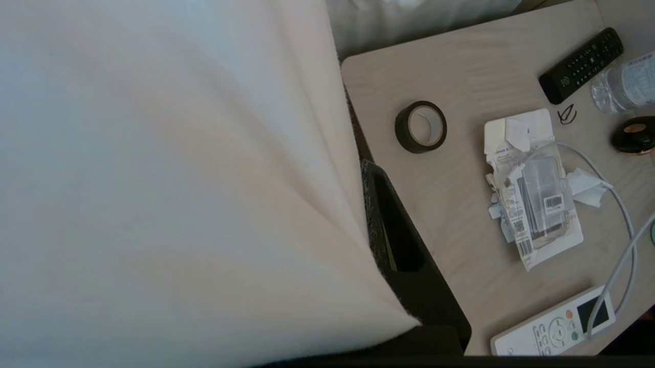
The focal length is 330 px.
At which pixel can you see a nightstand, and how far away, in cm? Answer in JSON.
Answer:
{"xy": [461, 61], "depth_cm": 42.6}

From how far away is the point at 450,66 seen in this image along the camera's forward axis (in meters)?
0.417

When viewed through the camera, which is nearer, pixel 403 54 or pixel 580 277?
pixel 403 54

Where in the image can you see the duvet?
(153, 179)

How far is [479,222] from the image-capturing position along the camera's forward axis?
16.22 inches

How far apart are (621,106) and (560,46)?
4.88 inches

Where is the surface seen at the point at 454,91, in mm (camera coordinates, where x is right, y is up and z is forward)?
(158, 119, 416)

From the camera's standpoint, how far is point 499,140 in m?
0.424

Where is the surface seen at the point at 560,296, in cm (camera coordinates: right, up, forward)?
(31.2, -14.9, 44.5)

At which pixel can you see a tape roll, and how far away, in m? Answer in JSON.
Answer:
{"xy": [420, 126], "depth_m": 0.373}

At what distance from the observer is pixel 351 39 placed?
0.402m

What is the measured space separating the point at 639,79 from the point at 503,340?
0.403 m

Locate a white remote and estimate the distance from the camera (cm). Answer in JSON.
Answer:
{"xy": [555, 325], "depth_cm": 41.4}

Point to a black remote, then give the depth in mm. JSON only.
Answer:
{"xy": [581, 64], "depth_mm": 490}

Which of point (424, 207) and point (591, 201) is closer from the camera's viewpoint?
point (424, 207)

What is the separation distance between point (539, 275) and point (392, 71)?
0.326 metres

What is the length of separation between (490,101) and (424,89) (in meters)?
0.109

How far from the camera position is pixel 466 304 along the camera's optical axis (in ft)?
1.284

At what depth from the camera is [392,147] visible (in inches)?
14.71

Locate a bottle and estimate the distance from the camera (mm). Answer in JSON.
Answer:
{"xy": [624, 84], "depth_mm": 470}

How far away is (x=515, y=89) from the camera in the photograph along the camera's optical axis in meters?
0.461

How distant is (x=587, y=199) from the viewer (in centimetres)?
46.7
